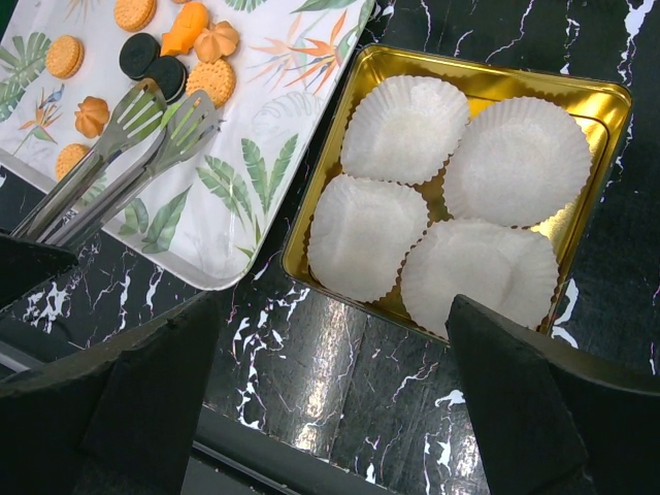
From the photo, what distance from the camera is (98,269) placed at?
409 mm

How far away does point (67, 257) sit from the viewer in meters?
0.273

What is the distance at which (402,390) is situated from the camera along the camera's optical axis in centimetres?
29.1

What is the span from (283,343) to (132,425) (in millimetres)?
243

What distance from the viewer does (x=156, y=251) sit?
37.0cm

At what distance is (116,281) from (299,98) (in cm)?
25.2

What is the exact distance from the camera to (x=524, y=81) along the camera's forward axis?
0.250 metres

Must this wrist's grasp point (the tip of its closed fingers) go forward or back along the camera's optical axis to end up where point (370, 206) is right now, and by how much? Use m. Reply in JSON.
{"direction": "forward", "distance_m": 0.138}

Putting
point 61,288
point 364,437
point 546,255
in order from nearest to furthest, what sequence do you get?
point 546,255
point 364,437
point 61,288

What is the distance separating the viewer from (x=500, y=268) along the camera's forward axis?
0.883ft

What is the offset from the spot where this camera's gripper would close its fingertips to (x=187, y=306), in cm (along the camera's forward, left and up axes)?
(-2.3, 4.4, 0.2)

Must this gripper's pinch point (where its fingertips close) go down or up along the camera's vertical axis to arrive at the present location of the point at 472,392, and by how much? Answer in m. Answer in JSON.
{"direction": "down", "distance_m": 0.023}

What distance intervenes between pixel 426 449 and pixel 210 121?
12.56 inches

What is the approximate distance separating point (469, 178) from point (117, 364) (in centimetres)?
24.6

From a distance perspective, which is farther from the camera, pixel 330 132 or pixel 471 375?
pixel 330 132

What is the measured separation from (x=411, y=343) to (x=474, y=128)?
15.5 cm

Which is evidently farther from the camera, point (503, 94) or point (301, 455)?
point (301, 455)

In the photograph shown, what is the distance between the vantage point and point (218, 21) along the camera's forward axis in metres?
0.382

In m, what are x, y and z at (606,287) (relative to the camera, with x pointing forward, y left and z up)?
(0.254, -0.173, -0.022)

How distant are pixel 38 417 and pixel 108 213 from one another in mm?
268

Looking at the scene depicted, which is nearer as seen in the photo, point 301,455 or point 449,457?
point 449,457

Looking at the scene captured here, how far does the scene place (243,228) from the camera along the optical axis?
0.348 meters

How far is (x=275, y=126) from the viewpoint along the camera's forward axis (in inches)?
13.69

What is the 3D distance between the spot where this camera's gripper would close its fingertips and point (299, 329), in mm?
182

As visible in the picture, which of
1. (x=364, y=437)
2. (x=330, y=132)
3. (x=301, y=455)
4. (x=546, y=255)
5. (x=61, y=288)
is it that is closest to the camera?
(x=546, y=255)

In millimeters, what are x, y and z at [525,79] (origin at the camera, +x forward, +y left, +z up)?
(248, -118, 107)

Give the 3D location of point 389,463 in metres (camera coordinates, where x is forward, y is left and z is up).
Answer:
(0.288, -0.040, -0.152)
